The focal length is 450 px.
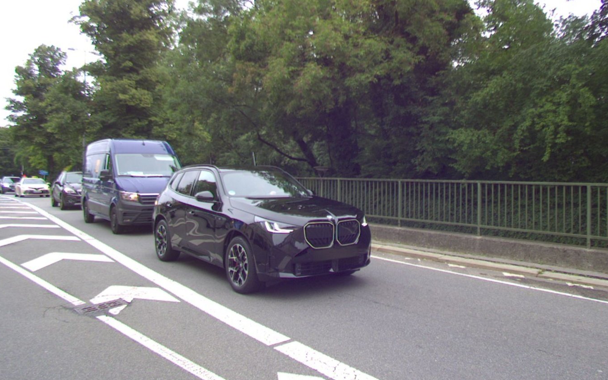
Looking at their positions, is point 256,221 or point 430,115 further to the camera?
point 430,115

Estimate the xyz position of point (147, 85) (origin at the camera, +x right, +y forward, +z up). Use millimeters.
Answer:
(-12904, 37956, 8450)

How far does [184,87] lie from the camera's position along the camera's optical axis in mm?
20428

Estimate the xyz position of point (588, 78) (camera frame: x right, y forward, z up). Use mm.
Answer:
(7631, 11384, 2878)

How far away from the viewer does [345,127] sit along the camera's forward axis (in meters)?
20.6

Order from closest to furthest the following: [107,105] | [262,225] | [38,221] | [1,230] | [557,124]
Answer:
[262,225], [557,124], [1,230], [38,221], [107,105]

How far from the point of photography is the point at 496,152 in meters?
13.1

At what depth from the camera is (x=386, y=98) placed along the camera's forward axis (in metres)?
17.8

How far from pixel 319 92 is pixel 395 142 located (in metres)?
6.19

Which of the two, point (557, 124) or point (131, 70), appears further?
point (131, 70)

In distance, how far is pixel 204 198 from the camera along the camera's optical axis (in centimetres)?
667

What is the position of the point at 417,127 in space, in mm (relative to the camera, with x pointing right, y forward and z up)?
(4005, 15547, 2148)

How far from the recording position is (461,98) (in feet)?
46.8

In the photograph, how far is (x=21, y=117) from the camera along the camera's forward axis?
166 ft

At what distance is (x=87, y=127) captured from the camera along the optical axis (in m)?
36.3

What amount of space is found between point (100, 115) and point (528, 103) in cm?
3113

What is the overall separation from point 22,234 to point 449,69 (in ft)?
46.7

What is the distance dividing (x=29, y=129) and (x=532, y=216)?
53.8m

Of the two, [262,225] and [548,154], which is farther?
[548,154]

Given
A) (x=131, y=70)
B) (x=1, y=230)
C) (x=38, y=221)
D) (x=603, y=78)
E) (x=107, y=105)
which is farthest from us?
(x=131, y=70)

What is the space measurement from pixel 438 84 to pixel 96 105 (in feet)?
94.1

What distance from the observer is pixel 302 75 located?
42.2 ft

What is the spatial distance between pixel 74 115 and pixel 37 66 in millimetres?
25345
